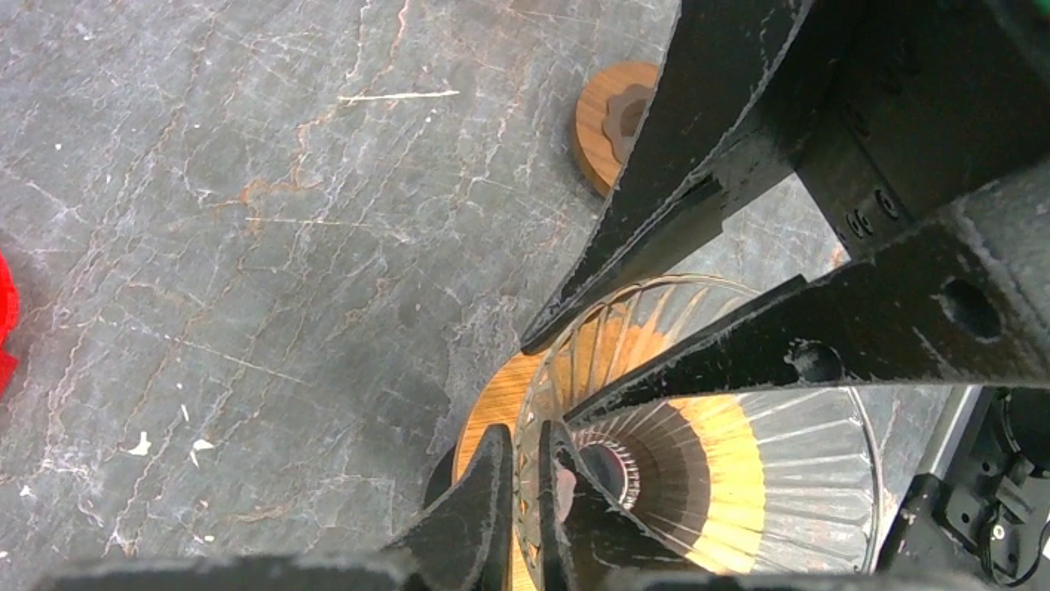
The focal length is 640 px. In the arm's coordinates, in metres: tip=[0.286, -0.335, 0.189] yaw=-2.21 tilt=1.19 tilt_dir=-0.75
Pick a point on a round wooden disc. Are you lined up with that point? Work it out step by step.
Round wooden disc: at (621, 74)
Going straight down, the gripper lands at: (440, 498)
Offset right in the image ≈ 0.097 m
Offset up in the image ≈ 0.249 m
Image right, in the arm's axes = (cos(yaw), sin(yaw)) = (cos(-2.21), sin(-2.21)) = (-0.597, -0.803)
Image up, in the arm's axes = (-sin(yaw), cos(yaw)) = (0.803, -0.597)
Move = offset right × image right + offset up × image up = 0.097 × (-0.597, -0.803) + 0.249 × (0.803, -0.597) = (0.142, -0.227) m
Goal = tip + move = (0.286, -0.335) + (0.142, -0.227) = (0.428, -0.562) m
Distance to move = √(0.142² + (-0.227)²) = 0.268 m
Lined up (within 0.02 m)? 0.268 ≥ 0.02, so no
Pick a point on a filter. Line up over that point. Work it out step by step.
Filter: at (743, 474)
Going straight down, the gripper lands at: (440, 498)
Offset right in the image ≈ 0.075 m
Offset up in the image ≈ -0.003 m
Image right, in the arm's axes = (cos(yaw), sin(yaw)) = (cos(-2.21), sin(-2.21)) = (-0.597, -0.803)
Image up, in the arm's axes = (-sin(yaw), cos(yaw)) = (0.803, -0.597)
Move = offset right × image right + offset up × image up = 0.075 × (-0.597, -0.803) + (-0.003) × (0.803, -0.597) = (-0.047, -0.058) m
Goal = tip + move = (0.286, -0.335) + (-0.047, -0.058) = (0.239, -0.393) m
Distance to move = √((-0.047)² + (-0.058)²) = 0.075 m
Lined up already (within 0.02 m)? 0.075 ≥ 0.02, so no
